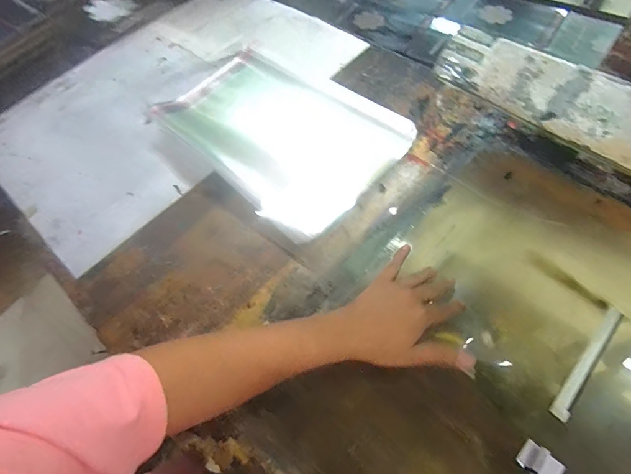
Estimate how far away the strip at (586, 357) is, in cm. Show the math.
Edges: (615, 308), (556, 418)
Actual span ≈ 15.2 cm
Apparent span = √((615 - 556)² + (418 - 308)²) = 125 px
Focal length ≈ 370 px
Distance from the camera = focal length × actual span / apparent span = 370 × 15.2 / 125 = 45.0 cm
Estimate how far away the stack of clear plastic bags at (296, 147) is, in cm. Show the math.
Edges: (210, 75), (355, 206)
Actual span ≈ 34.4 cm
Apparent span = √((355 - 210)² + (206 - 75)²) = 195 px
Distance from the camera = focal length × actual span / apparent span = 370 × 34.4 / 195 = 65.3 cm
